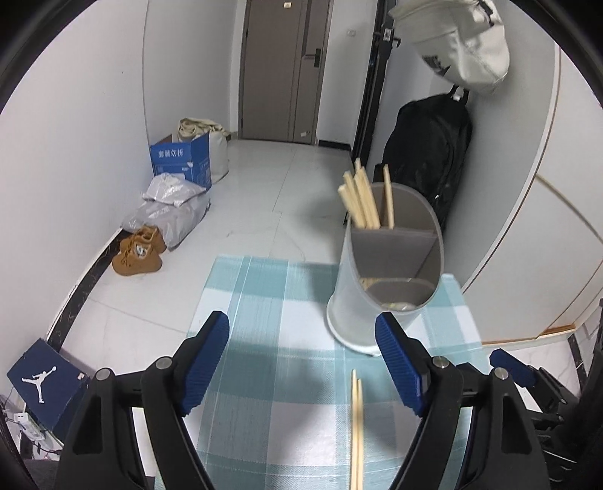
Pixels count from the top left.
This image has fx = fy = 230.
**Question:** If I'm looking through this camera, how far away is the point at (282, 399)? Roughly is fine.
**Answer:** 22 centimetres

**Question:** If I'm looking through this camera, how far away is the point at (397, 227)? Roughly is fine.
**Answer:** 23 centimetres

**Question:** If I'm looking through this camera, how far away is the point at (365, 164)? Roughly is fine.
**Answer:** 103 centimetres

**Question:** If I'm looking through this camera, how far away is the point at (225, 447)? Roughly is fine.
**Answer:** 17 centimetres

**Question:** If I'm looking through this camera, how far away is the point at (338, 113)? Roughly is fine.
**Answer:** 207 centimetres

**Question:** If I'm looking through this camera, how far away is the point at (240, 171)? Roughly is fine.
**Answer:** 166 centimetres

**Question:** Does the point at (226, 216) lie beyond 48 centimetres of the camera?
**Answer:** yes

